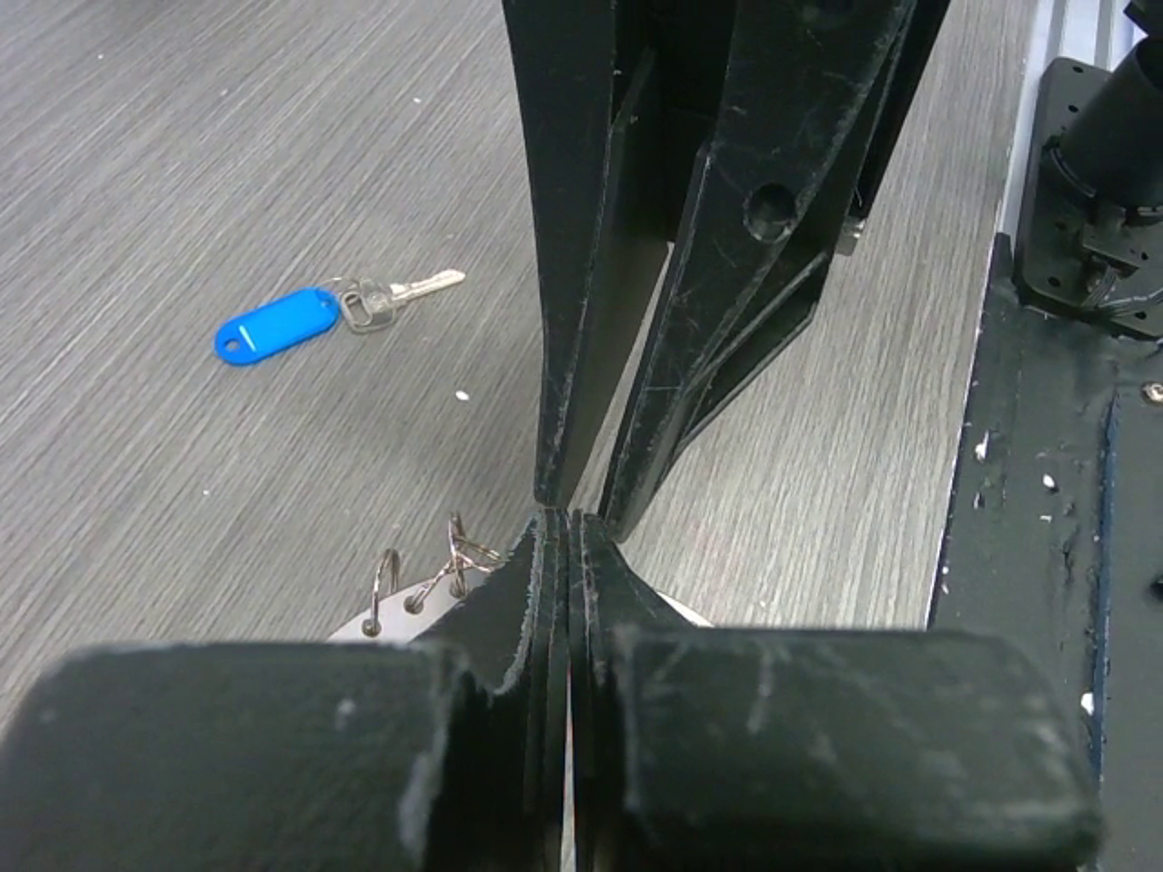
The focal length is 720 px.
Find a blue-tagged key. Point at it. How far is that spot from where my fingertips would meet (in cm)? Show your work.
Where the fingertips would meet: at (567, 527), depth ≈ 14.9 cm
Blue-tagged key: at (304, 313), depth ≈ 28.1 cm
Forward = object depth − fingertip depth = 28.1 − 14.9 = 13.2 cm
Right of the fingertips ≈ -10.7 cm
Down from the fingertips ≈ -6.8 cm
Total distance = √(forward² + right² + down²) = √(13.2² + (-10.7)² + (-6.8)²) = 18.3 cm
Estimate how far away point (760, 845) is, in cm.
2.9
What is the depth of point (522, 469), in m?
0.26
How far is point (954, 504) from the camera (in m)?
0.28
